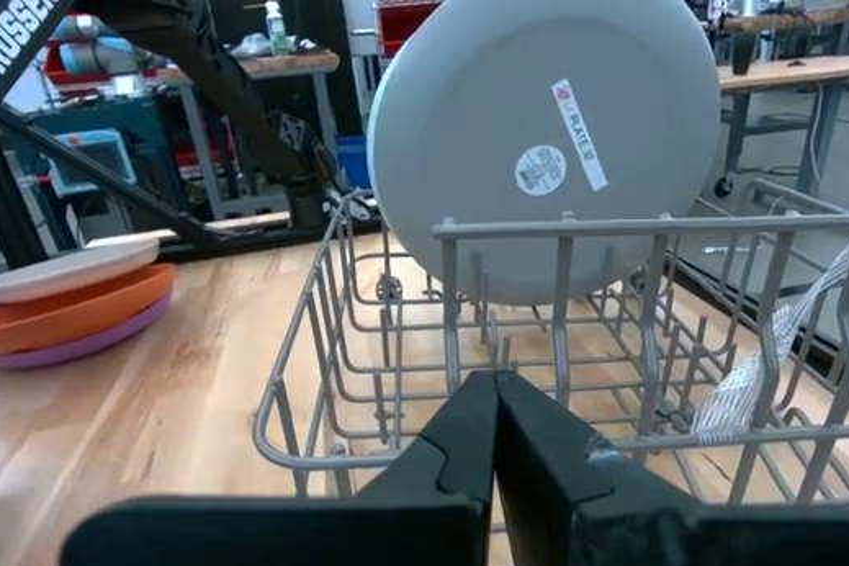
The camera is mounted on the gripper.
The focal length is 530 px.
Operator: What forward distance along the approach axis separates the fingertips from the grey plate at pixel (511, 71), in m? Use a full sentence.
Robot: The along-axis distance from the fingertips to the grey plate at pixel (511, 71) works out to 0.194 meters.
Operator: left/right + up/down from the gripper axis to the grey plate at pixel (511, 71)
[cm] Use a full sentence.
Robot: In gripper coordinates, pointing the fingers straight at the grey plate at pixel (511, 71) calls for a shift of 2.4 centimeters right and 6.9 centimeters up.
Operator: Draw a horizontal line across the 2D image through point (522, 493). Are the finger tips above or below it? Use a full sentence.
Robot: In the 2D image, the finger tips are above point (522, 493).
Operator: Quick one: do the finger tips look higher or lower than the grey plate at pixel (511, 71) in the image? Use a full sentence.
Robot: In the image, the finger tips appear lower than the grey plate at pixel (511, 71).
